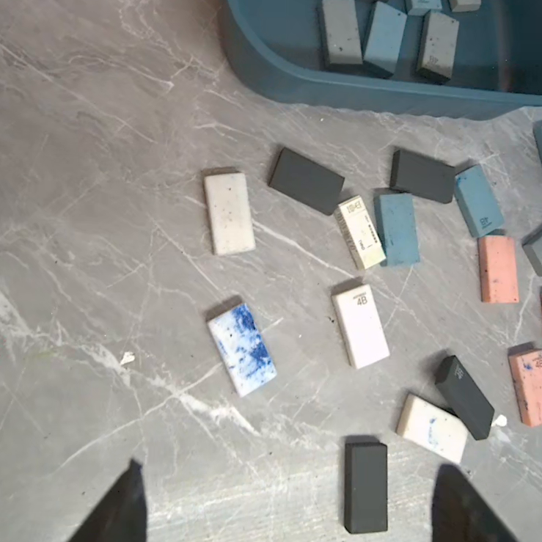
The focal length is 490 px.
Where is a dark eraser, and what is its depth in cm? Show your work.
Position in the image: (306, 180)
Edges: (275, 165), (339, 197)
Size in pixels = √((339 − 275)² + (197 − 165)²) = 72 px
True size ≈ 4.5 cm
Depth = focal length × true size ÷ size in pixels = 490 × 4.5 ÷ 72 = 30.6 cm
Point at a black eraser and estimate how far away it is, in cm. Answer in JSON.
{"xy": [458, 389], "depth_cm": 31.3}
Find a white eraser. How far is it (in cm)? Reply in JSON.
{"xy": [356, 309], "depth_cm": 30.6}
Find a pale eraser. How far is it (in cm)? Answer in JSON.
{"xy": [429, 425], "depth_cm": 30.9}
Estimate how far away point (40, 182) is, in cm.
27.2
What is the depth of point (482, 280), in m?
0.345
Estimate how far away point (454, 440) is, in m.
0.312
